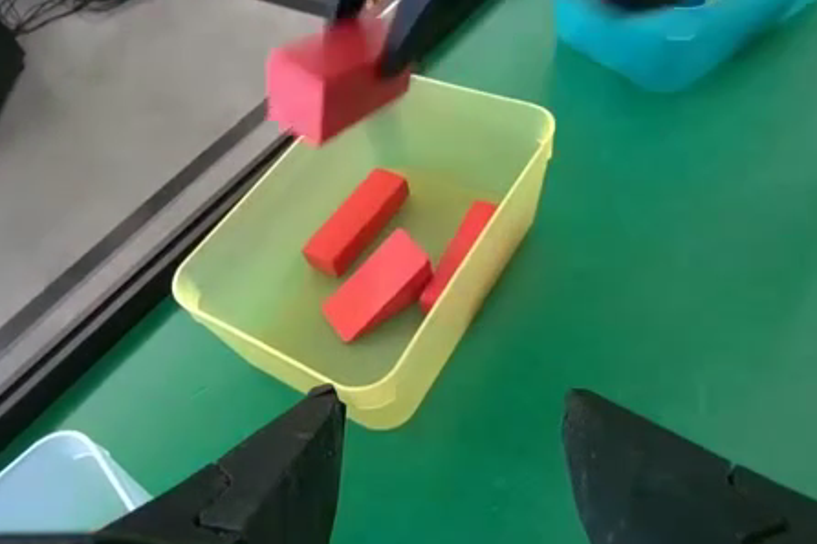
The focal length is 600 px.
How far forward along the gripper's pointing direction does the red block at (x=381, y=288) sit relative to the gripper's fingertips? Report lengths in inches.
8.2
How far ahead of the fingertips is the orange-red block at (x=328, y=90), measured along the gripper's pointing direction? Report lengths in inches.
5.4
Give the two-axis move, ignoring depth, that centers the gripper on the orange-red block at (x=328, y=90). Report lengths in inches. Positive means right and down.
[-1.5, -2.2]
In this wrist-cam shot, is the red block at (x=381, y=288) on the left or the right side of the fingers?
left
Determine if the yellow bin at (x=462, y=138) is positioned left of the end effector.
No.
Tool tip moves 19 in along its heading. Still short of the yellow bin at (x=462, y=138) afterwards?
No.
